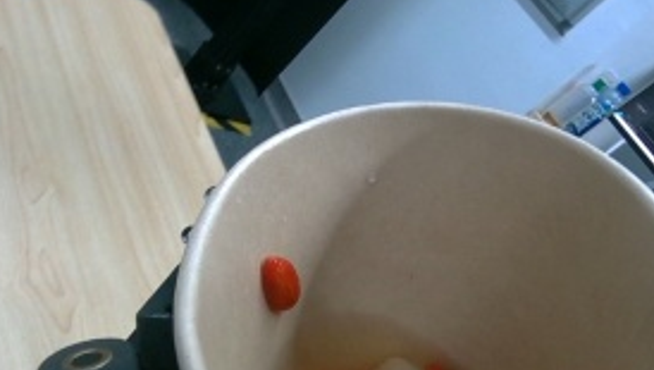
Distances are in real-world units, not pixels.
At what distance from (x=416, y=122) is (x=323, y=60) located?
1.820 meters

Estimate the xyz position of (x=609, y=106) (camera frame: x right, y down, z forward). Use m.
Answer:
(0.790, -0.221, 1.395)

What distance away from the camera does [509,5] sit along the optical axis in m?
1.425

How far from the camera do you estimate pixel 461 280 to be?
0.393 feet

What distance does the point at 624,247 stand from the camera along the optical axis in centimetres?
8.2

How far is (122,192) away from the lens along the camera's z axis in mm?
433

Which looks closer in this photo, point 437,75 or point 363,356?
point 363,356

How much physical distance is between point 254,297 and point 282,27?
5.363 ft

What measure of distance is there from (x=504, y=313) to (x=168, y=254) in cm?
34.8

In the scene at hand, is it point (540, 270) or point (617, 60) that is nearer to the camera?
point (540, 270)

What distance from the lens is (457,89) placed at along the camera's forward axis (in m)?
1.517

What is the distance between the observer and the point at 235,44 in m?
1.659

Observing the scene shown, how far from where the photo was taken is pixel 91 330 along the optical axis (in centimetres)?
33.8

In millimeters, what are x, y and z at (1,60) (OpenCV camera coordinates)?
(-257, -97, 441)

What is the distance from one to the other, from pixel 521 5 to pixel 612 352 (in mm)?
1496

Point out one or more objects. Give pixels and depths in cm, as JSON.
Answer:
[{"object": "paper cup", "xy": [538, 232], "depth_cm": 9.9}]

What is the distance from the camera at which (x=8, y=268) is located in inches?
13.05

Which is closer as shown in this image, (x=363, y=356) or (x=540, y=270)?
(x=540, y=270)
